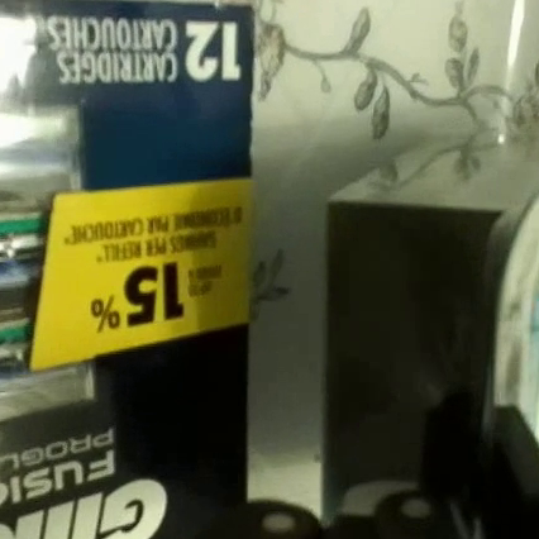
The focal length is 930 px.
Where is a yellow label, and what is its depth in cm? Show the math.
Position in the image: (143, 284)
Opposite edges: (133, 189), (146, 344)
Apparent span = sqrt((146 - 133)**2 + (344 - 189)**2) = 156 px
Real span ~ 2.9 cm
Depth = focal length * real span / apparent span = 930 * 2.9 / 156 = 17.3 cm
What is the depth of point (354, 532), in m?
0.128
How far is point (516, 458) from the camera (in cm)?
14.7
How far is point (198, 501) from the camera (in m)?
0.194
